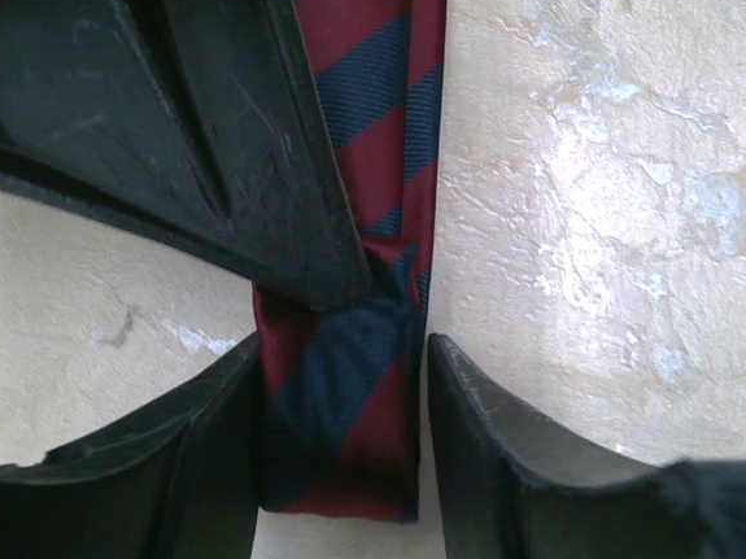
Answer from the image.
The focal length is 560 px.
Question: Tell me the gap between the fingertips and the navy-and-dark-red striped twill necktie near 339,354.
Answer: 0.8 in.

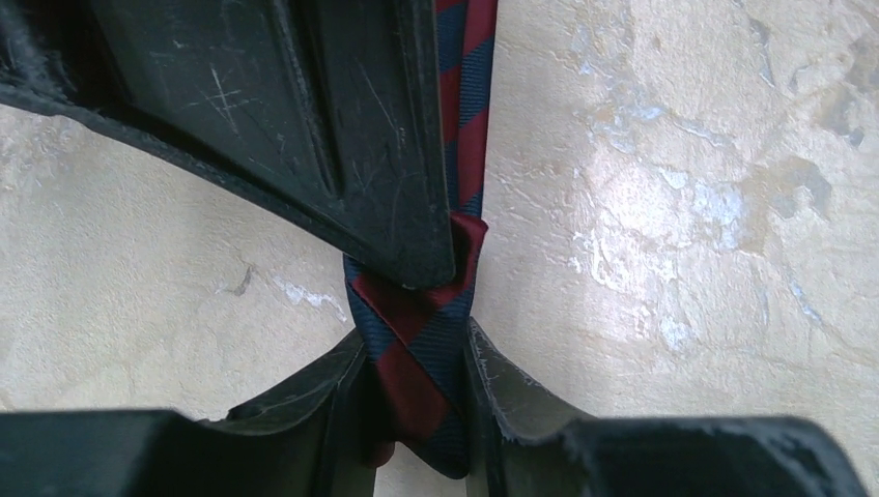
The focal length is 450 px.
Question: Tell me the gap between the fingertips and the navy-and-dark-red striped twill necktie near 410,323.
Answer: 1.3 in.

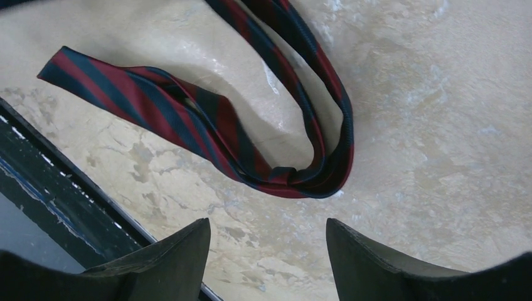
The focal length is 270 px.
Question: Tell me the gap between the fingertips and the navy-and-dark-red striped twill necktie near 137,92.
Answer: 6.5 in.

